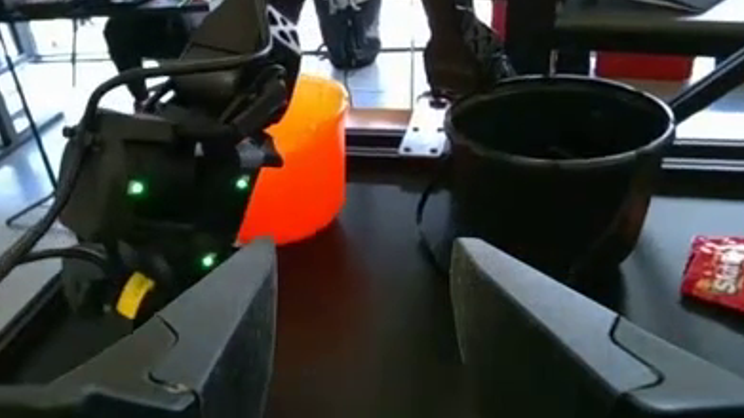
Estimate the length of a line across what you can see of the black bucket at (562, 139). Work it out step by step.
Physical size ~ 16.4 cm
Edge pixels: (445, 130), (650, 203)
Size in pixels = sqrt((650 - 445)**2 + (203 - 130)**2) = 218 px
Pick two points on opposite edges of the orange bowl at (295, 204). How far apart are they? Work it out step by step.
Physical size ~ 17.9 cm
Edge pixels: (284, 242), (330, 80)
Size in pixels = sqrt((330 - 284)**2 + (242 - 80)**2) = 168 px
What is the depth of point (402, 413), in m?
0.438
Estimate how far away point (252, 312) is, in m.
0.084
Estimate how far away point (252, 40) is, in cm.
39.9
